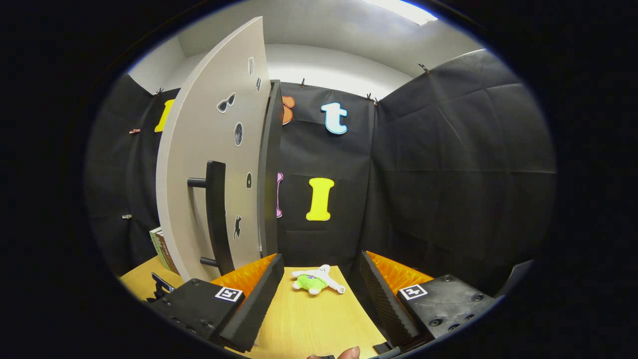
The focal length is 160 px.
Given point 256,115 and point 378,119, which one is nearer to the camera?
point 256,115

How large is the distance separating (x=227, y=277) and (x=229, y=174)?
0.498 feet

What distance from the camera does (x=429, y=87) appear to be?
47.5 cm

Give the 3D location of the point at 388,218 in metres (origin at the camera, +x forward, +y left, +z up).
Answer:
(0.797, -0.370, -0.215)

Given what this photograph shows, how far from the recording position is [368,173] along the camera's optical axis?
989 millimetres

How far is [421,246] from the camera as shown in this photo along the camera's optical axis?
0.533 meters

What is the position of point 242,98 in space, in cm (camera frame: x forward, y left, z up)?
(19.2, 11.8, 14.7)

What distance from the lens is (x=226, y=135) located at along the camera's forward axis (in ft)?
0.539

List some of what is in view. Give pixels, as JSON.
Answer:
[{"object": "door handle", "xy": [217, 214]}]

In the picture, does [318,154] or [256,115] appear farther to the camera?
[318,154]

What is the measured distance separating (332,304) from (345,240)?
1.851 ft

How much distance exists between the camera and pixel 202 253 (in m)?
0.103

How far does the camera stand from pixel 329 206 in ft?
3.047

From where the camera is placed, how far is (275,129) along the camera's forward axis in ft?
1.564

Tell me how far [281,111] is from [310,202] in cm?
57.0

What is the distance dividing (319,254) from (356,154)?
746 mm

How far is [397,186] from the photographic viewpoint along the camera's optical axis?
749 mm

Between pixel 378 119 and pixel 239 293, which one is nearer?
pixel 239 293
